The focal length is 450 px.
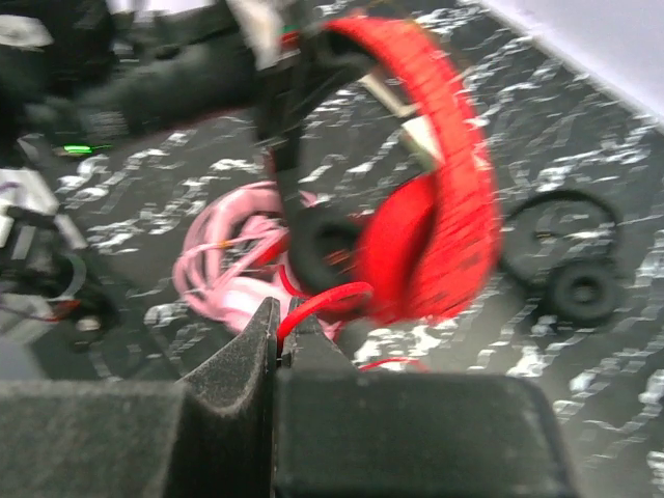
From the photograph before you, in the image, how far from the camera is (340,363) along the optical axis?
0.292 feet

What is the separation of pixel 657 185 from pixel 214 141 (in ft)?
1.993

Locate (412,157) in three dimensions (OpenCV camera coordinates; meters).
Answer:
(0.111, -0.127, 0.634)

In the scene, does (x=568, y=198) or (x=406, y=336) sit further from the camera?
(x=568, y=198)

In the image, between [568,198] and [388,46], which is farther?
[568,198]

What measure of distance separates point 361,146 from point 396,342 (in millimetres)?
280

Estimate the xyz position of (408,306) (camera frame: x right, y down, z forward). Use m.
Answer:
(0.040, 0.031, 0.242)

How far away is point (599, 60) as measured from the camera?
683 mm

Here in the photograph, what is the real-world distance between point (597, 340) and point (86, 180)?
697 mm

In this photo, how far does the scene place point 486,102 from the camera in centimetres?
67.1

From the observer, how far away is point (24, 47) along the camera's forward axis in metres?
0.168

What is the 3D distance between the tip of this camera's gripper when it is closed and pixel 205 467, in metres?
0.106

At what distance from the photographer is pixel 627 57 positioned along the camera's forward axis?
2.147 feet

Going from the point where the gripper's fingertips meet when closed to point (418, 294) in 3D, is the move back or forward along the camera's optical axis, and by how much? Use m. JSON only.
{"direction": "forward", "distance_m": 0.086}

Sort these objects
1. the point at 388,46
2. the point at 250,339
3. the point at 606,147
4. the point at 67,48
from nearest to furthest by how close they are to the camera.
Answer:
the point at 250,339 < the point at 67,48 < the point at 388,46 < the point at 606,147

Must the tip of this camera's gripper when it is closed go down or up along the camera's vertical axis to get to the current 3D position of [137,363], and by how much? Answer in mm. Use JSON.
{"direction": "down", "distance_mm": 119}

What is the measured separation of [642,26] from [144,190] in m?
0.708

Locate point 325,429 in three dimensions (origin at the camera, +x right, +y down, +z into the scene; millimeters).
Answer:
(-1, 12, 31)

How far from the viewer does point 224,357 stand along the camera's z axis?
0.089 meters

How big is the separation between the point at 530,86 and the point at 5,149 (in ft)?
2.231

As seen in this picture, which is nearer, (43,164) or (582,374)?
(582,374)

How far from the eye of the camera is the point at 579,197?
604 millimetres

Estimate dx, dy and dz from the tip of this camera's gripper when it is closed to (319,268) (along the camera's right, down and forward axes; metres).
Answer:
(0.007, -0.006, 0.148)

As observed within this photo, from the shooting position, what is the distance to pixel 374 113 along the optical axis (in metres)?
0.665

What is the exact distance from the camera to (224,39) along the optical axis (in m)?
0.224

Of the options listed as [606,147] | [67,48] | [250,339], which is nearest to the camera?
[250,339]

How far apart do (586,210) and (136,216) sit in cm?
59.8
